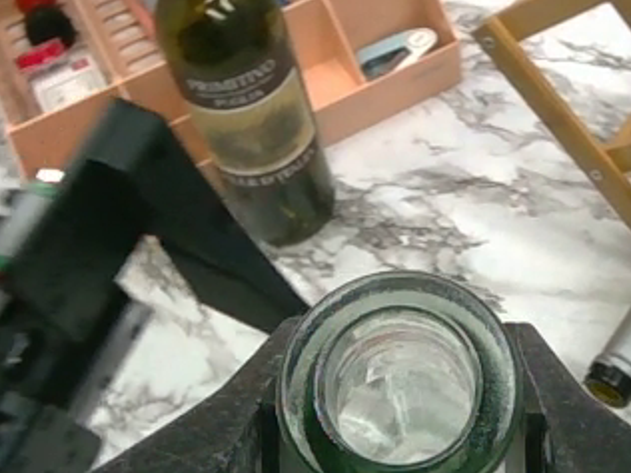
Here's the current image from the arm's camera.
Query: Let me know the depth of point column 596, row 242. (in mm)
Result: approx. 579 millimetres
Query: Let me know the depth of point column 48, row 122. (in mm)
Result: approx. 636 millimetres
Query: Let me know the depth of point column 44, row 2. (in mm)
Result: approx. 796 millimetres
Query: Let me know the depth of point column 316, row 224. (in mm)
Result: approx. 625 millimetres
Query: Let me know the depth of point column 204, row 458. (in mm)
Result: approx. 90 millimetres
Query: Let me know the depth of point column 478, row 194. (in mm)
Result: approx. 626 millimetres
